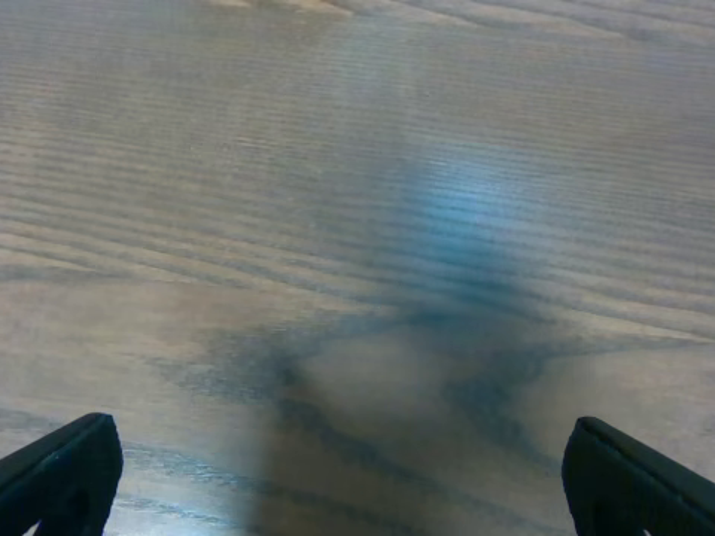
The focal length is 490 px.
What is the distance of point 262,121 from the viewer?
25.2 centimetres

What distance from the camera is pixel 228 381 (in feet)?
0.641

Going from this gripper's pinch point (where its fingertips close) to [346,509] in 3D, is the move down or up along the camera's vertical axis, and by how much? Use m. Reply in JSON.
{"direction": "down", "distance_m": 0.055}

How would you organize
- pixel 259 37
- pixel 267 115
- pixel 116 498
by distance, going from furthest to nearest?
pixel 259 37 → pixel 267 115 → pixel 116 498

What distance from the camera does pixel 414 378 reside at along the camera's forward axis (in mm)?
198

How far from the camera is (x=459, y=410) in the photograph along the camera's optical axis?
19.4 cm

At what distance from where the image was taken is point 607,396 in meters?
0.198

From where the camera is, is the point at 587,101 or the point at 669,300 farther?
the point at 587,101

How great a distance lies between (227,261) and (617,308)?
0.173 m

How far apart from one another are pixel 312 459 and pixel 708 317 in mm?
179

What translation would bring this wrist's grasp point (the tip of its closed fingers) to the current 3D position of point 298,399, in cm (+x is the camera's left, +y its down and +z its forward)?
(1.9, 1.9, 9.8)

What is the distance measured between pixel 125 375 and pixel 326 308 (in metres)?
0.088

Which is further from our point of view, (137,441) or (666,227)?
(666,227)

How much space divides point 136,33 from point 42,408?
0.215 metres

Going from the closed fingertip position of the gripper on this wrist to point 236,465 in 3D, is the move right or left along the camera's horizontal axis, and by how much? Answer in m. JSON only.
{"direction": "left", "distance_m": 0.041}

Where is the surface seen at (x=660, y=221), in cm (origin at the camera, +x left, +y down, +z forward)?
(-14.3, -2.2, 23.3)

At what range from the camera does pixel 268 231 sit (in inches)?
8.85

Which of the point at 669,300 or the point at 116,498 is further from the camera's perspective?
the point at 669,300

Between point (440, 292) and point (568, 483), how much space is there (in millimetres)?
122

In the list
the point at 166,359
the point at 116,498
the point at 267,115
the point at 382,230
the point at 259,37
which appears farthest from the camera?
the point at 259,37

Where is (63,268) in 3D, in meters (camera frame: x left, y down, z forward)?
(0.134, 0.000, 0.214)

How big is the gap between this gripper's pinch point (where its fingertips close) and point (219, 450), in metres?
0.108

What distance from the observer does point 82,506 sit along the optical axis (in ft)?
0.269

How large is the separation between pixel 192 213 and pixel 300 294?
0.219 ft

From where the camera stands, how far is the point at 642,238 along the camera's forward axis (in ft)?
0.750

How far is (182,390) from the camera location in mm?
193

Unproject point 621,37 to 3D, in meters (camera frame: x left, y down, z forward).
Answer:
(-0.153, -0.133, 0.284)
